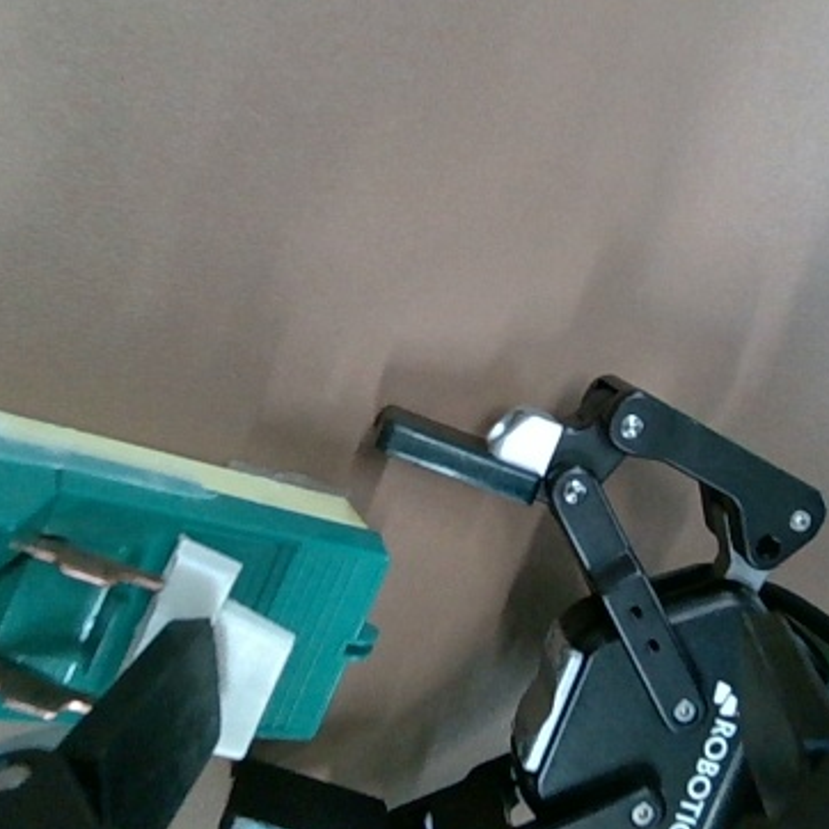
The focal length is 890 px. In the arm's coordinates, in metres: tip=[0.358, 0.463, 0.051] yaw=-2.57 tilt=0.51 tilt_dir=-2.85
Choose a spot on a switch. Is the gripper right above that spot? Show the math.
Switch: at (30, 557)
Going straight down, the gripper lands at: (372, 503)
Offset right in the image ~ -0.070 m
Offset up in the image ~ 0.026 m (measured in the arm's xy plane; from this camera angle, the point appears below the landing spot)
Image right, in the arm's axes = (cos(yaw), sin(yaw)) = (cos(-2.57), sin(-2.57)) = (-0.841, -0.541)
Image up, in the arm's axes = (-sin(yaw), cos(yaw)) = (0.541, -0.841)
Move = offset right * image right + offset up * image up = -0.070 * (-0.841, -0.541) + 0.026 * (0.541, -0.841) = (0.073, 0.016) m
Target = tip + move = (0.358, 0.463) + (0.073, 0.016) = (0.431, 0.479) m
Length of the move = sqrt(0.073**2 + 0.016**2) = 0.075 m
Lined up (within 0.02 m)? 0.075 >= 0.02, so no
